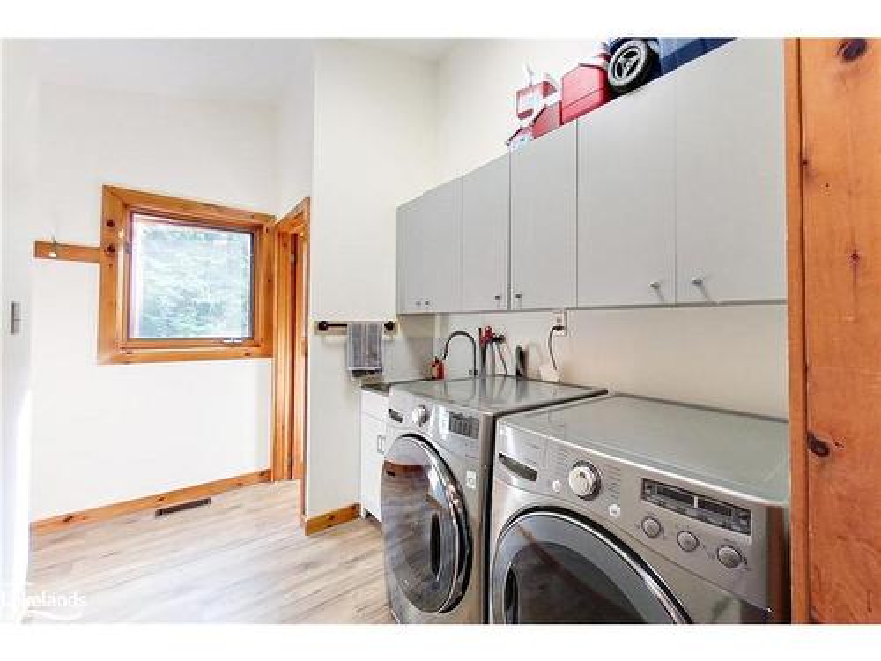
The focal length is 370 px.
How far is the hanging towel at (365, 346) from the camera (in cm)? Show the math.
Edge pixels: (365, 321), (365, 376)
Physical span ≈ 33.9 cm
Span in pixels = 376 - 321 = 55 px
Depth = focal length · physical span / span in pixels = 370 · 33.9 / 55 = 228.1 cm
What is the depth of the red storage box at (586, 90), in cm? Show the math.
Edge pixels: (579, 63), (579, 117)
Physical span ≈ 19.9 cm
Span in pixels = 117 - 63 = 54 px
Depth = focal length · physical span / span in pixels = 370 · 19.9 / 54 = 136.4 cm
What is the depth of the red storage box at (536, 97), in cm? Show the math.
Edge pixels: (515, 114), (550, 80)
Physical span ≈ 21.7 cm
Span in pixels = √((550 - 515)² + (114 - 80)²) = 49 px
Depth = focal length · physical span / span in pixels = 370 · 21.7 / 49 = 163.9 cm
